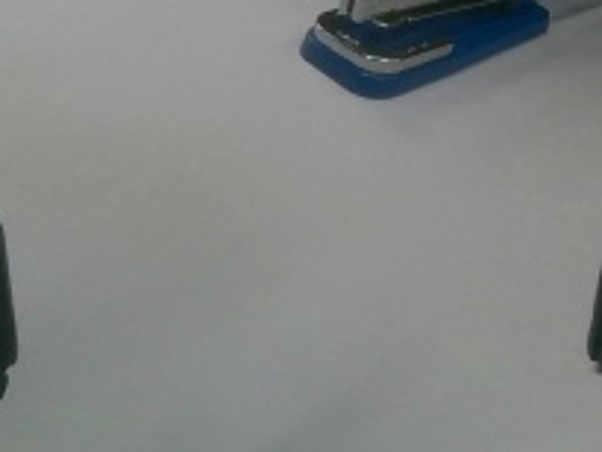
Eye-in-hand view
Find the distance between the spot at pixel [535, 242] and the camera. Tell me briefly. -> 227 mm from the camera.
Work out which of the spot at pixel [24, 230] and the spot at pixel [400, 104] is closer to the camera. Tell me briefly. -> The closer one is the spot at pixel [24, 230].
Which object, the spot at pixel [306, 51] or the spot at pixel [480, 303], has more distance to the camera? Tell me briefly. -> It would be the spot at pixel [306, 51].
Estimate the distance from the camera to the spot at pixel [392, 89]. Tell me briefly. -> Somewhere near 281 mm.
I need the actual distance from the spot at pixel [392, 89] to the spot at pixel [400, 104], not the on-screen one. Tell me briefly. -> Around 7 mm.
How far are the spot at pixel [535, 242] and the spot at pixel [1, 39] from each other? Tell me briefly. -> Best guess: 248 mm.
